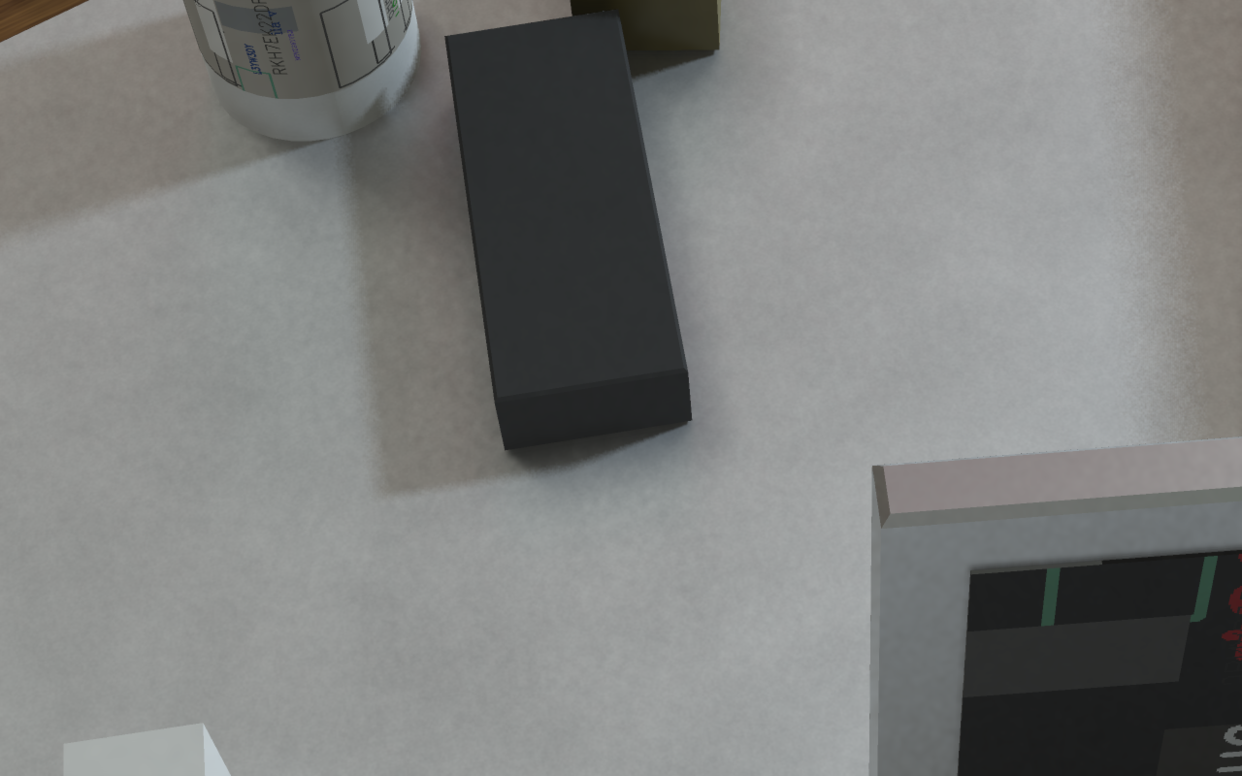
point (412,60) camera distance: 531 mm.
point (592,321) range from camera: 470 mm.
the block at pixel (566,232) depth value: 483 mm.
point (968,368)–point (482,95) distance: 121 mm.
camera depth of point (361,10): 500 mm.
